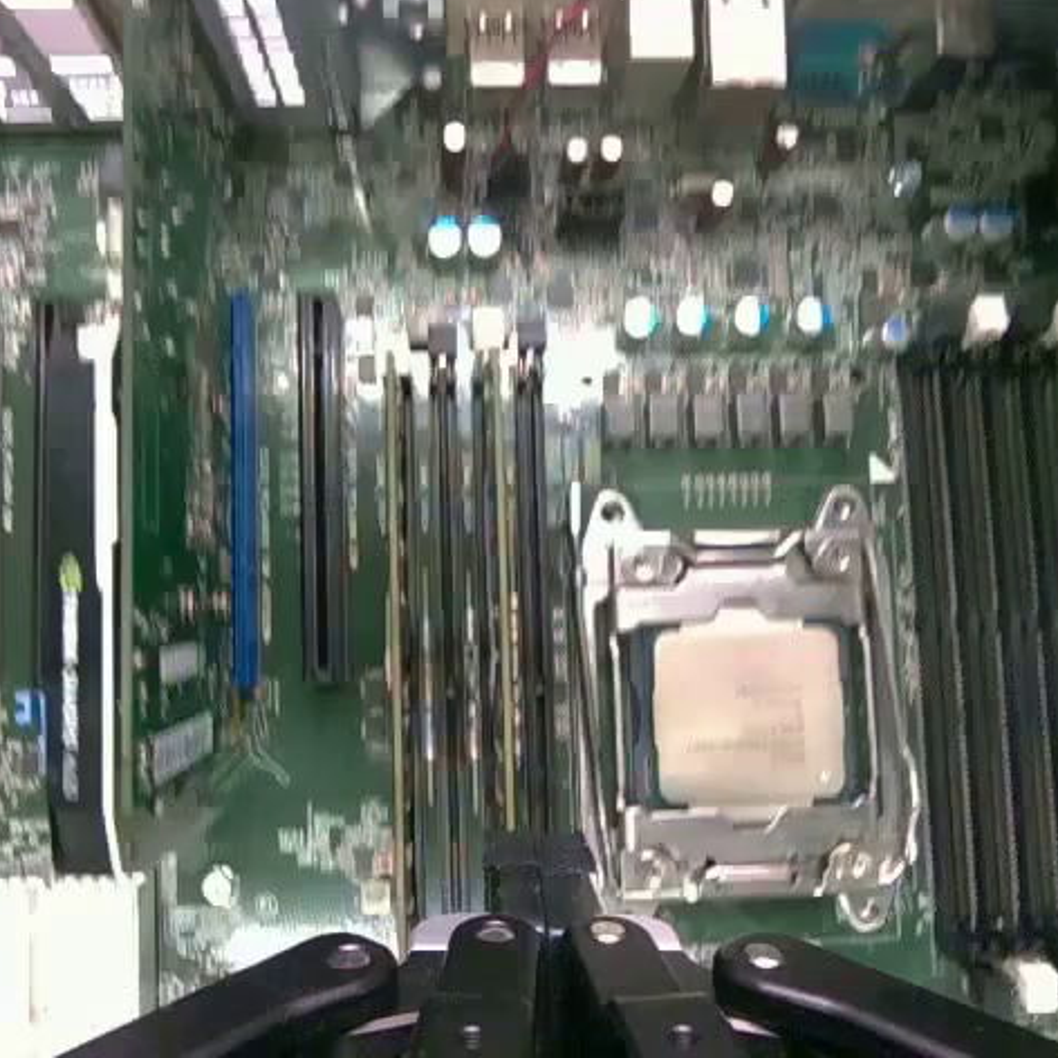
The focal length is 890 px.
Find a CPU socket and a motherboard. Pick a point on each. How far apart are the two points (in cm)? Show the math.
CPU socket: at (747, 765), depth ≈ 20.0 cm
Motherboard: at (285, 514), depth ≈ 20.9 cm
Offset in the image plane ≈ 12.0 cm
Depth offset = 20.9 - 20.0 = 0.9 cm
Total distance = √(offset in the image plane² + depth offset²) = √(12.0² + 0.9²) = 12.0 cm
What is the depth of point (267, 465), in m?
0.21
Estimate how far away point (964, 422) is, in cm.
21.2
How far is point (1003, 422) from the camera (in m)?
0.21
